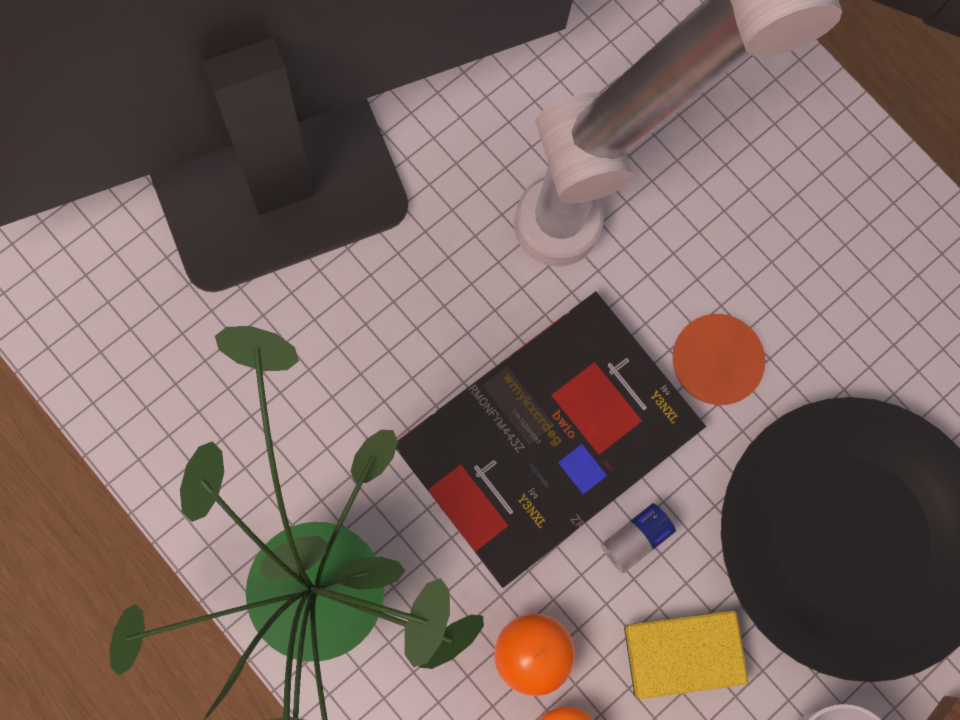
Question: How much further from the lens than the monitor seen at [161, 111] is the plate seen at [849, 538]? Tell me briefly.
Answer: The plate seen at [849, 538] is farther by 0.178 m.

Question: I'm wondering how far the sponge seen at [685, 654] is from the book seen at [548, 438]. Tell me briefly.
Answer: The distance is about 0.224 m.

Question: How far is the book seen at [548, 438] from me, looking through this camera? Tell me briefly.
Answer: It's 1.101 m away.

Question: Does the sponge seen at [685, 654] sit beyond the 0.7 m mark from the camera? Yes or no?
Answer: yes

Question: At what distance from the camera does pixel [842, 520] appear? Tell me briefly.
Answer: About 1.115 m.

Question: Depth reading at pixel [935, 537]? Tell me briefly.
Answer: The depth is 1.115 m.

